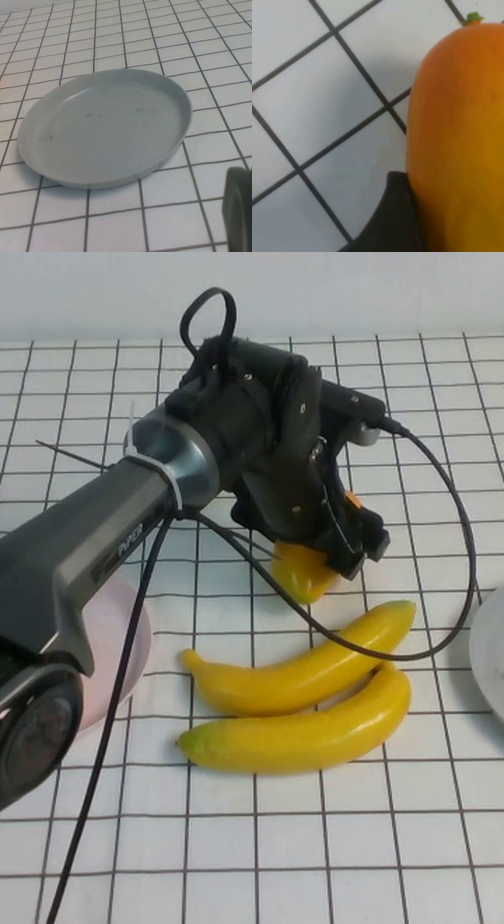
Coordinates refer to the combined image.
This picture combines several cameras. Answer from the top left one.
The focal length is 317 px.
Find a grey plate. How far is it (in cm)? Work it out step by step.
Position in the image: (104, 123)
Endpoints: (18, 146), (191, 112)
Size in the image = √((191 − 18)² + (146 − 112)²) = 176 px
True size ≈ 18.6 cm
Depth = focal length × true size / size in the image = 317 × 18.6 / 176 = 33.5 cm
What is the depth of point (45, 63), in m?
0.51
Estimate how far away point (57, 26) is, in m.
0.61
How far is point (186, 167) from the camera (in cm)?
30.0
